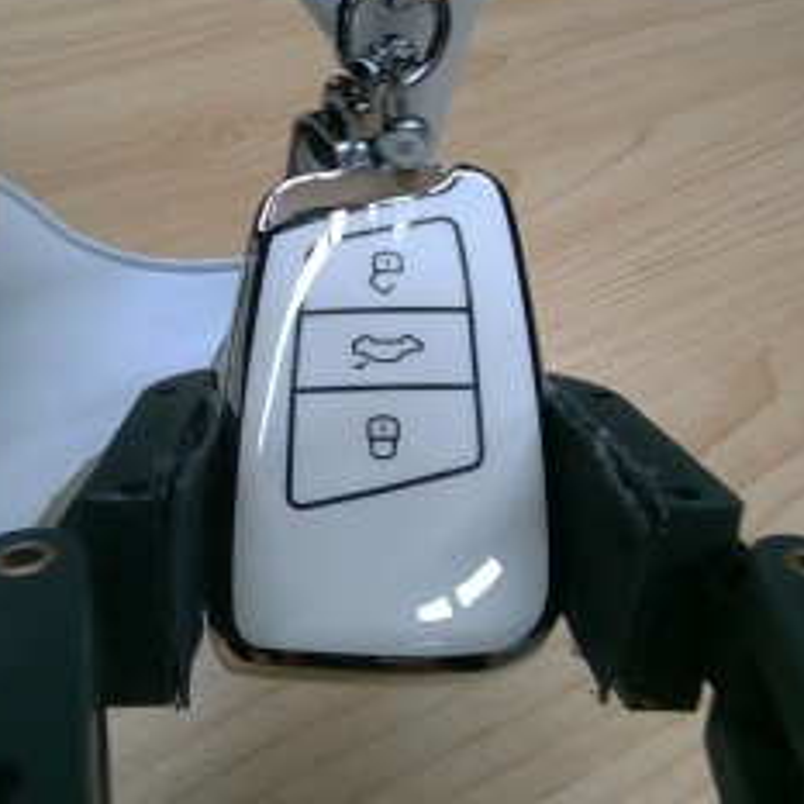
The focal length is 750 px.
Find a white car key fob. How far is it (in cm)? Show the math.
Pixel: (384, 543)
Opposite edges: (232, 419), (540, 419)
Apparent size = 540 - 232 = 308 px
Physical size ~ 3.7 cm
Distance = focal length * physical size / apparent size = 750 * 3.7 / 308 = 9.0 cm
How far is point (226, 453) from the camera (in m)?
0.091
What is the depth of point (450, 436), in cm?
9.0
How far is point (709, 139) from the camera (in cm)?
27.4
